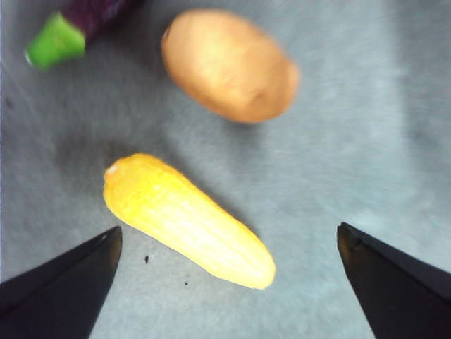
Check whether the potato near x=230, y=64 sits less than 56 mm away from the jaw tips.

No

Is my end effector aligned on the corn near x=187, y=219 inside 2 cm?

No

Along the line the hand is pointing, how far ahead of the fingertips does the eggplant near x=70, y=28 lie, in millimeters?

79 mm

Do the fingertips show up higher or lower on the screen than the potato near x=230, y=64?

Lower

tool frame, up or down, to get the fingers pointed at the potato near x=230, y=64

Up

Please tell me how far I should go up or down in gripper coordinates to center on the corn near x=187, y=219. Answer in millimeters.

Down by 20 mm

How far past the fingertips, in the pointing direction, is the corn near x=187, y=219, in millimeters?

49 mm

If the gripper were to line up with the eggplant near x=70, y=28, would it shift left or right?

Left

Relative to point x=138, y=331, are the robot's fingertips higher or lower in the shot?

Higher

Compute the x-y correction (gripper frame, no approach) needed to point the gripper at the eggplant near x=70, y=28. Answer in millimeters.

Left by 89 mm and up by 83 mm

